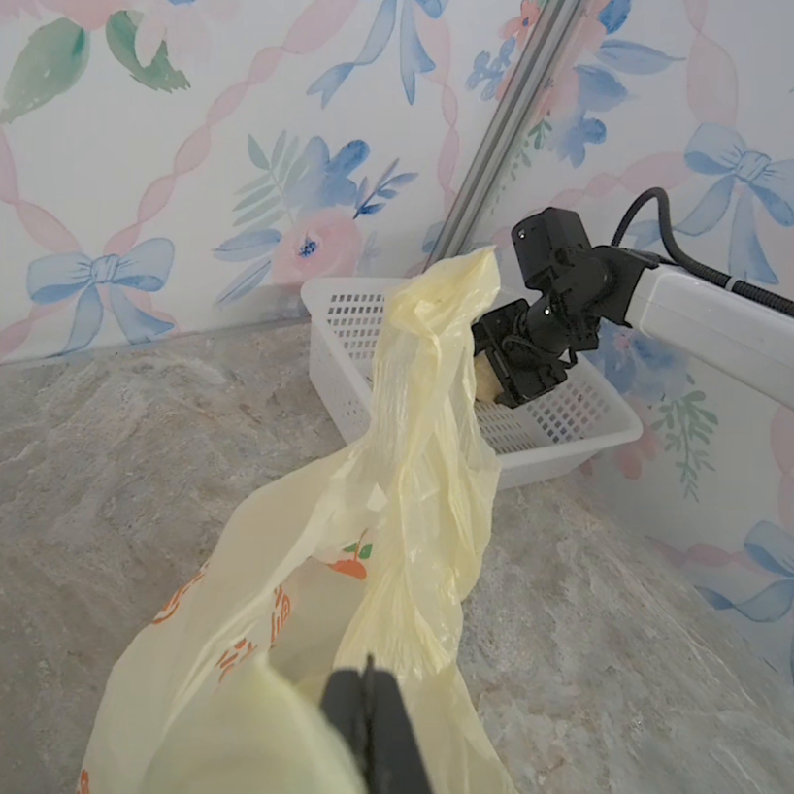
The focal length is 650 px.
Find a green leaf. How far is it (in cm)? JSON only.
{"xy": [49, 66], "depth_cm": 50.4}
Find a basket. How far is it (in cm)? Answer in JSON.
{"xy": [580, 410], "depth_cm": 78.6}
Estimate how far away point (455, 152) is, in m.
0.869
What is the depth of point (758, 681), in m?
0.648
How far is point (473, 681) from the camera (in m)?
0.530
